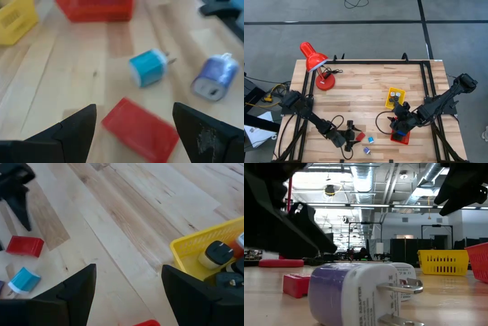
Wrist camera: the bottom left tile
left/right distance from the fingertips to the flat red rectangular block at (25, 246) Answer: 7.1 inches to the left
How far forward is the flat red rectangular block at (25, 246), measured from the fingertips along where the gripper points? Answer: 6.2 inches
